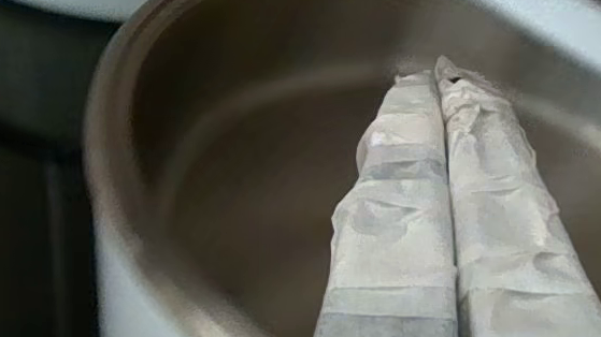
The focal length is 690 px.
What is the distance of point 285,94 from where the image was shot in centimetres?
38.7

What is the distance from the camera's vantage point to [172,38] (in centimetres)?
30.8

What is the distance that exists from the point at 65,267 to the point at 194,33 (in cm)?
11.8

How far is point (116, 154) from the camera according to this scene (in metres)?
0.23

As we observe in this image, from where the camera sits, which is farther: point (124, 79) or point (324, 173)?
point (324, 173)

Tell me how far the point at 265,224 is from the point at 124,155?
0.398ft

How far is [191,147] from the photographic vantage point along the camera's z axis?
0.34 m

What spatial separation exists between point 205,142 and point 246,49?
5.4 centimetres

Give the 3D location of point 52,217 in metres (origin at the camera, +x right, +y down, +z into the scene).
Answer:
(-0.115, 0.022, 0.343)

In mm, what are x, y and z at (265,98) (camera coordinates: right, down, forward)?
(-18, -39, 380)

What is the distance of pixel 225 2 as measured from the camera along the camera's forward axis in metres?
0.34

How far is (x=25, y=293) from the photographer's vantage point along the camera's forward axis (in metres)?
0.31

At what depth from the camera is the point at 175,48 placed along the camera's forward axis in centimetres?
31.3

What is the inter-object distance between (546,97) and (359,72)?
11.1cm

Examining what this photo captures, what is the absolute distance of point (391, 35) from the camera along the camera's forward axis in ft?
1.33

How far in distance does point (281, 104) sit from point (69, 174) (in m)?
0.11

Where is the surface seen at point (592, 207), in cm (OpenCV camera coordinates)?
(15.4, 2.1, 35.1)

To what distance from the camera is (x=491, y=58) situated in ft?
1.28

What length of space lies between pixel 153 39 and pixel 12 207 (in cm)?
11.7
